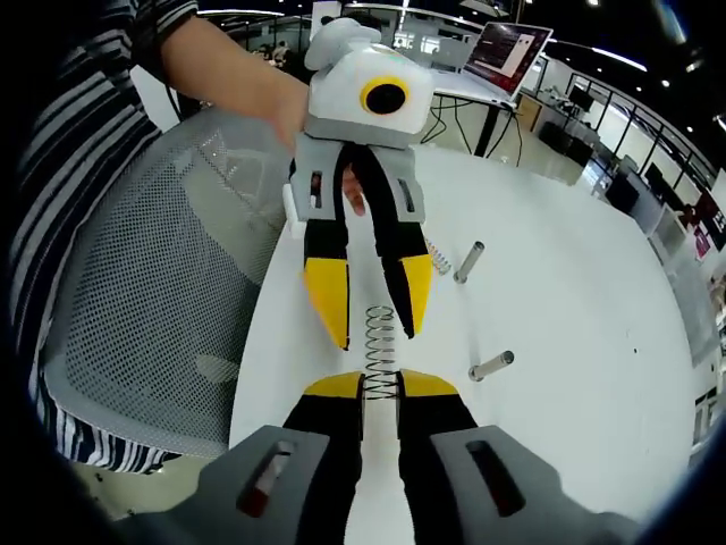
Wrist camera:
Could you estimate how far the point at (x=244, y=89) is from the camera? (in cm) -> 14.9
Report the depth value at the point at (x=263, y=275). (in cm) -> 28.5
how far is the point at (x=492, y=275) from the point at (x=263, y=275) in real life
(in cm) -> 28.8
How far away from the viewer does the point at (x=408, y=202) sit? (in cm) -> 15.3
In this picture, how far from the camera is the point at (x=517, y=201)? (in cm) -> 38.9
